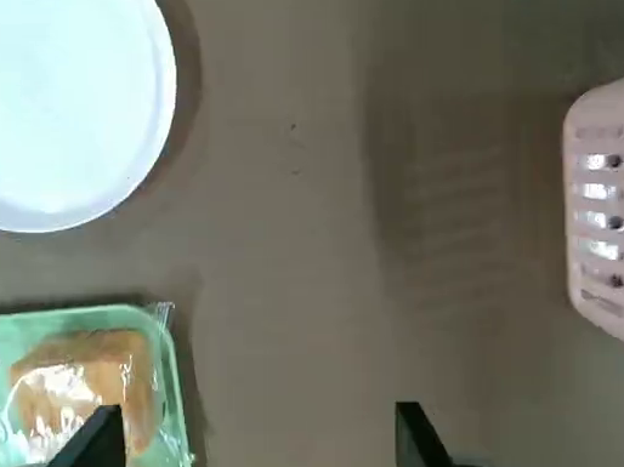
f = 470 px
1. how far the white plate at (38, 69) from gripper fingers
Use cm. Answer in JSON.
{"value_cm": 25.7}
